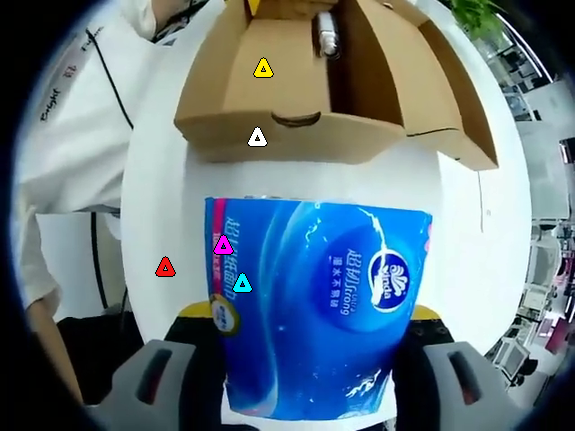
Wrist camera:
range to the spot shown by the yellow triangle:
17.8 cm
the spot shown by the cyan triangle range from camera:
6.1 cm
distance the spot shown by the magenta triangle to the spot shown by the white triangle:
8.8 cm
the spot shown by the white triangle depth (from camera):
12.1 cm
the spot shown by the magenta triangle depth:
6.3 cm
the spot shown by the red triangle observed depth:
16.5 cm
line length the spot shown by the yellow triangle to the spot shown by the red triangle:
26.7 cm
